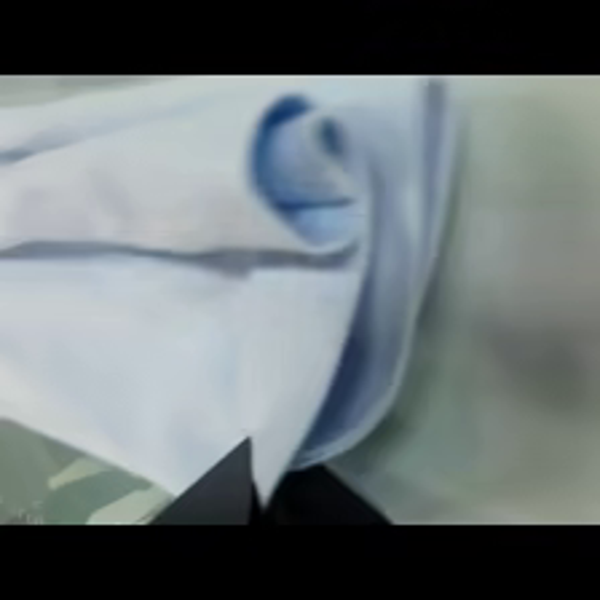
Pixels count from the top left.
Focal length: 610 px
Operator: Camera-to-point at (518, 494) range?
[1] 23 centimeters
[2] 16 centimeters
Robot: [2] 16 centimeters
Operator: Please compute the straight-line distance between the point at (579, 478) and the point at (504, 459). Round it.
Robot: 2 centimeters
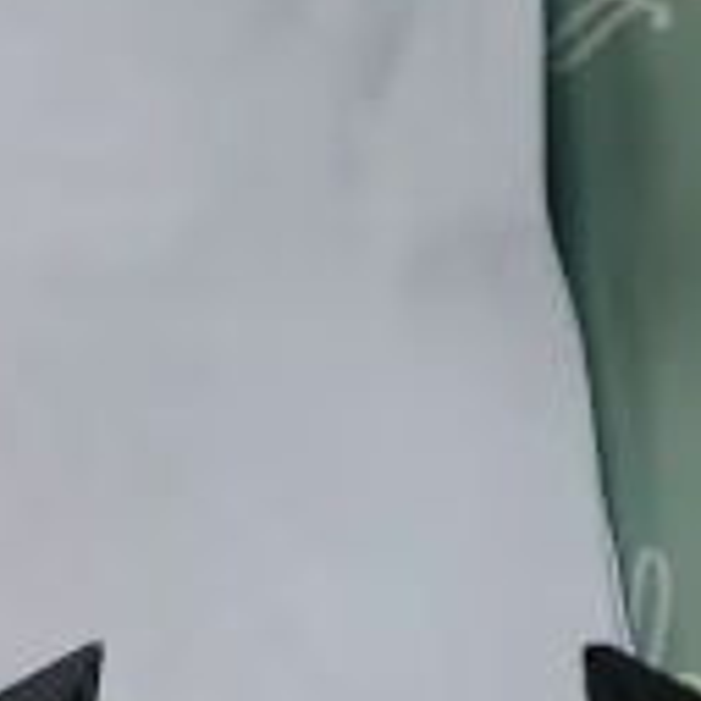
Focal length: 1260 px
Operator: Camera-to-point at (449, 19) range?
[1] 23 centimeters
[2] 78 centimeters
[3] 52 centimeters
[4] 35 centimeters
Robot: [1] 23 centimeters
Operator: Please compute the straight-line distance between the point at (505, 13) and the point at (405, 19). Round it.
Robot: 2 centimeters
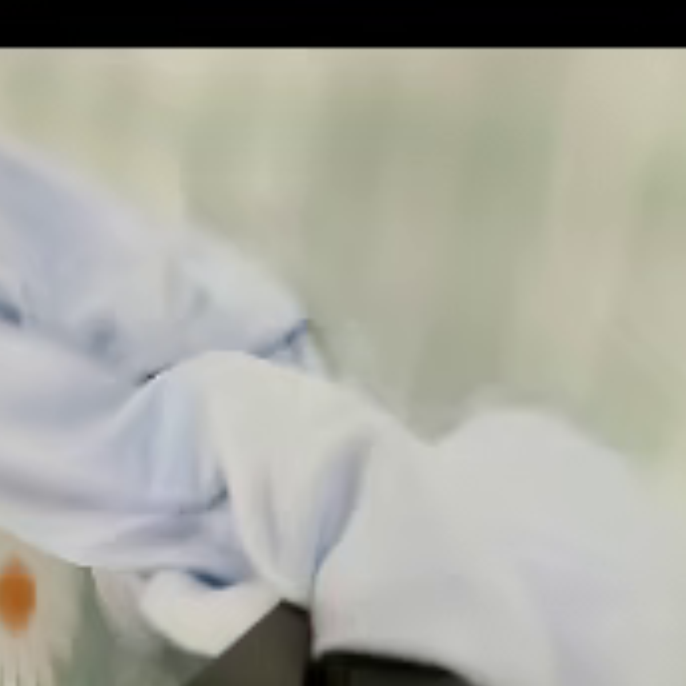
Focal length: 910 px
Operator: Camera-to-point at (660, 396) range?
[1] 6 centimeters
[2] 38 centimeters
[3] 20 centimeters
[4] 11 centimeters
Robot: [2] 38 centimeters
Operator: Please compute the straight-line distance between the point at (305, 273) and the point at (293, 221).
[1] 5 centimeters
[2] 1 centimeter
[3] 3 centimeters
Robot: [3] 3 centimeters
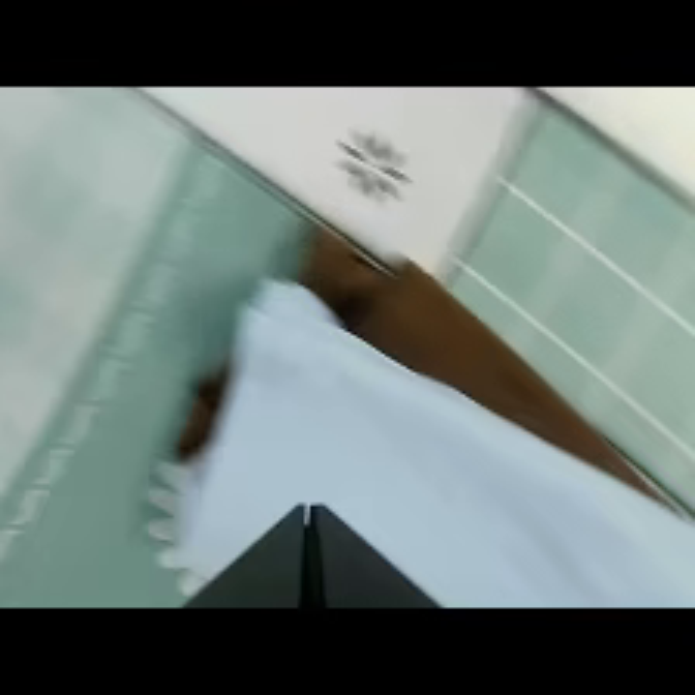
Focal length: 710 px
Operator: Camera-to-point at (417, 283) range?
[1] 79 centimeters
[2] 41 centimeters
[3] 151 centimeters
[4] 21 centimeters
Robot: [2] 41 centimeters
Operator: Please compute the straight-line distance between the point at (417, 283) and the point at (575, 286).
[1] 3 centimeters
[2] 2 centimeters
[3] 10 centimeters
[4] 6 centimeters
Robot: [3] 10 centimeters
